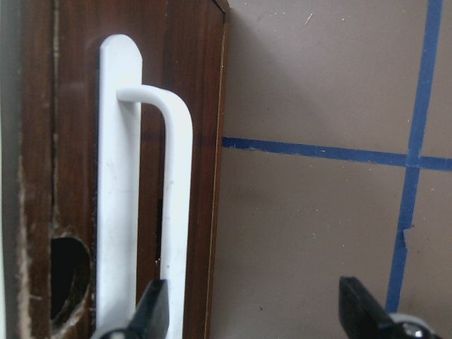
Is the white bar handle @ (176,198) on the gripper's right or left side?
Should be left.

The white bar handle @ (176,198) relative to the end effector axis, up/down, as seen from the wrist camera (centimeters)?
Should be 4.8cm up.

